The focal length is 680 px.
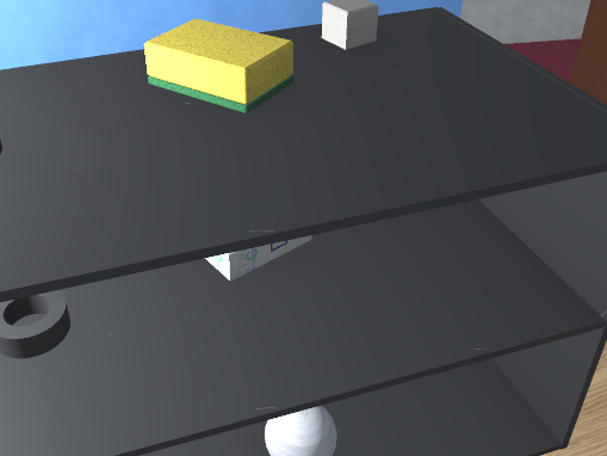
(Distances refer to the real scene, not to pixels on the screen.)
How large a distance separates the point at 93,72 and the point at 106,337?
0.656 feet

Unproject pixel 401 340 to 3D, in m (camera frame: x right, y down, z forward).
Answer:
(0.067, 0.077, 0.482)

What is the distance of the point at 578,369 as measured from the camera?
543 mm

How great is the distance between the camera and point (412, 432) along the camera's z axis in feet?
1.936

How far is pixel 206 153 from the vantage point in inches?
16.12

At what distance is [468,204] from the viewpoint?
61.4 cm

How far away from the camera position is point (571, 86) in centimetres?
48.6

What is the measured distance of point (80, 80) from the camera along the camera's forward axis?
49.2 centimetres

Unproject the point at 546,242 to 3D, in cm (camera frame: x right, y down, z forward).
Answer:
(18.6, 1.1, 54.5)

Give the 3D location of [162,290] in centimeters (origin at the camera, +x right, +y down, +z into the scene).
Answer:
(-10.8, 4.8, 51.6)

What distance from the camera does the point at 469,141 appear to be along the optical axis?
1.391 ft

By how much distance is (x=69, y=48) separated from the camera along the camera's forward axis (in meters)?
0.844

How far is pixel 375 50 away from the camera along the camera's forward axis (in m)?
0.538
